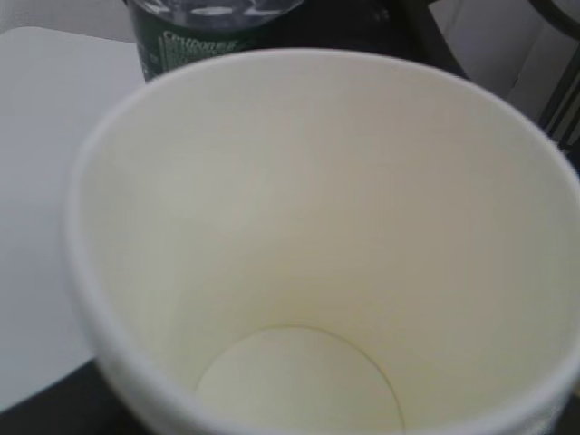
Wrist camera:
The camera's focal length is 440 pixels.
Query: Tell me the distance from the viewpoint to point x=7, y=144. No need to be exact.
Result: about 42 centimetres
Query: From the camera, how far is point x=59, y=325? No need to be exact.
Result: about 29 centimetres
Query: Work out how far point x=54, y=63 is from point x=98, y=102. No need to be exact.
Result: about 11 centimetres
Query: Need depth of point x=15, y=59 from the camera. No need to be exact.
Result: about 54 centimetres
Query: Answer this for the image: point x=98, y=102 closer to the camera than point x=5, y=257? True or false?
Result: false
Query: depth of point x=54, y=63
No need to be exact.
Result: about 55 centimetres
Query: What's the range from the camera to point x=16, y=287? No need to be exact.
Result: about 30 centimetres
